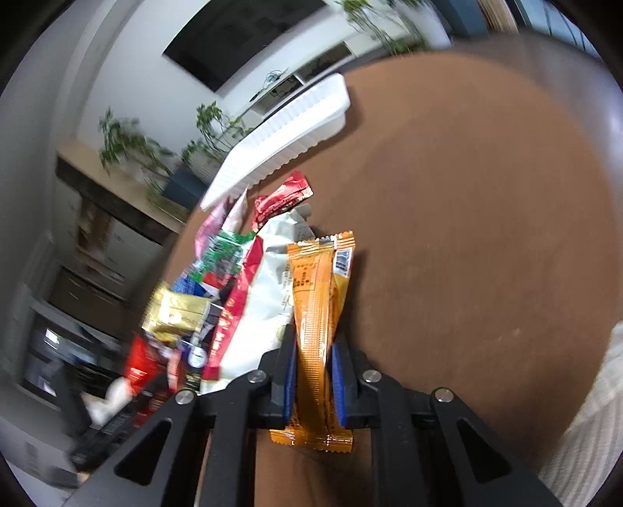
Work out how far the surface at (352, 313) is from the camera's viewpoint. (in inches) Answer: 6.0
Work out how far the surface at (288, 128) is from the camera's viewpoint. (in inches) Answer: 14.7
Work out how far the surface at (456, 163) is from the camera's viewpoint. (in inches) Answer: 5.8
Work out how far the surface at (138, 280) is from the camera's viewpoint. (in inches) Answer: 130.3
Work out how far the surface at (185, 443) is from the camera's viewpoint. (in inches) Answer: 1.8
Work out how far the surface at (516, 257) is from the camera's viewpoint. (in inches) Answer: 3.8
